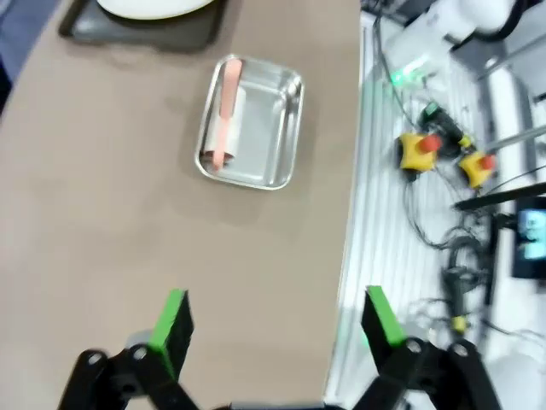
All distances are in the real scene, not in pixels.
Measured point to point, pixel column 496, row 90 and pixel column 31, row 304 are 133.0 cm apart.
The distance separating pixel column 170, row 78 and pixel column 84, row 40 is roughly 18.4 cm.
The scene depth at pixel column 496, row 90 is 80.9 cm.
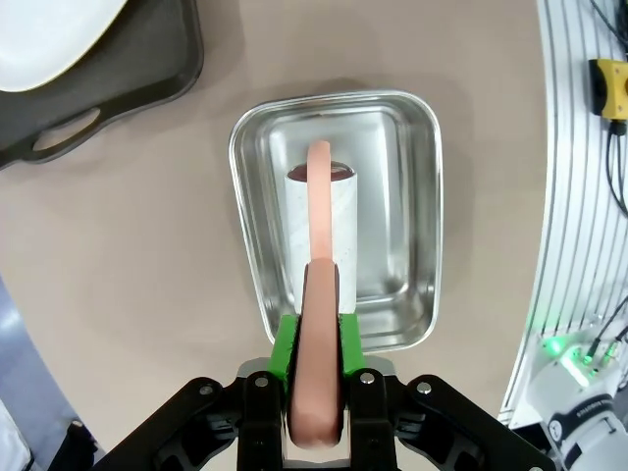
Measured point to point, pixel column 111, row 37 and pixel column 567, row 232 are 59.7 cm apart.
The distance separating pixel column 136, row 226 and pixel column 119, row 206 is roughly 2.4 cm.
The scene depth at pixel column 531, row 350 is 50.9 cm.
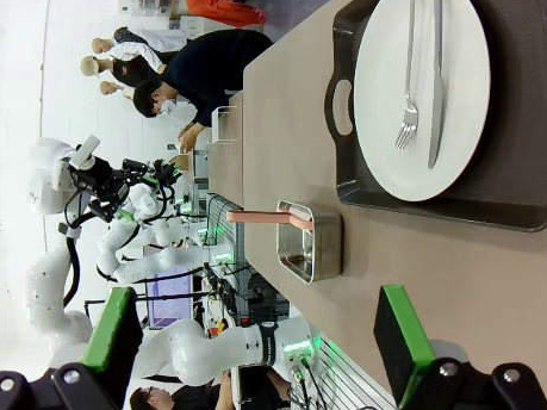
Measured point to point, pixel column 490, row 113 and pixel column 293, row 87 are 55.5 cm apart.
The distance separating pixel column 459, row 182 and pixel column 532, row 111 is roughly 12.3 cm.
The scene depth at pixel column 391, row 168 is 51.9 cm.
